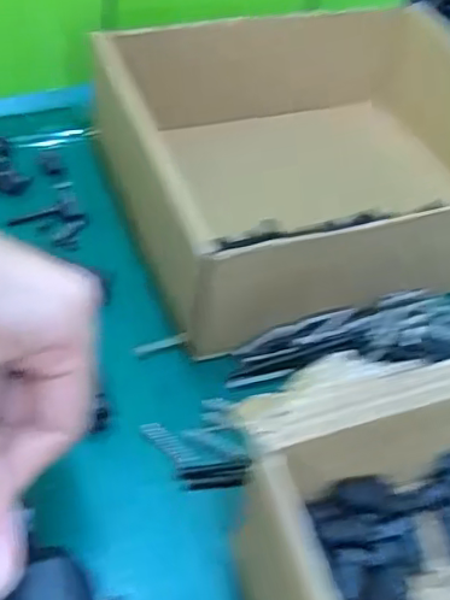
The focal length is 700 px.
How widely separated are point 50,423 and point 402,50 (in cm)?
29.8

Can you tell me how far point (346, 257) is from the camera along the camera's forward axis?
0.300 m

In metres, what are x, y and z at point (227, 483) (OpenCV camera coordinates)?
(0.001, 0.072, 0.280)

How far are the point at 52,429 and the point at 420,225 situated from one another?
0.177m

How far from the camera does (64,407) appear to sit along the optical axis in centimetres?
21.8

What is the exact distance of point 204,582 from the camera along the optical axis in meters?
0.257

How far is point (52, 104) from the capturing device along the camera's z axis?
1.400 ft

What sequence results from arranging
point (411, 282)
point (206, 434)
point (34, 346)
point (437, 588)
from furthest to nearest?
1. point (411, 282)
2. point (206, 434)
3. point (437, 588)
4. point (34, 346)

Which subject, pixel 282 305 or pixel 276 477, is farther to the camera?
pixel 282 305

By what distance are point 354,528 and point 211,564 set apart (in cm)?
5.5

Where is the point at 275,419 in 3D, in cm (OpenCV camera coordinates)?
(1.7, 3.9, 23.0)

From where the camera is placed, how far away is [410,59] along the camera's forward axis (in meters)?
0.396

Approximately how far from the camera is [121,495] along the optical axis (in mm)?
273

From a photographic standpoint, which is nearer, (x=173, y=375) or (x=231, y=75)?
(x=173, y=375)

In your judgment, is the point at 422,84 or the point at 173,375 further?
the point at 422,84

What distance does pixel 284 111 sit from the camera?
43.6 cm

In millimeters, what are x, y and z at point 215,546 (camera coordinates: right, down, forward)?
(-3, 91, 265)

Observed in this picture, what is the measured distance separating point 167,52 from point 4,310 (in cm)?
24.0

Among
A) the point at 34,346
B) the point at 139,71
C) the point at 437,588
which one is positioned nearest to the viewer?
the point at 34,346

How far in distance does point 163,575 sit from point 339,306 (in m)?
0.139

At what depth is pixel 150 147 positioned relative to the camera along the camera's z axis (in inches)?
12.69

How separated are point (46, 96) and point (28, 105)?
1.2 cm

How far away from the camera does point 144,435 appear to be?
0.950 feet
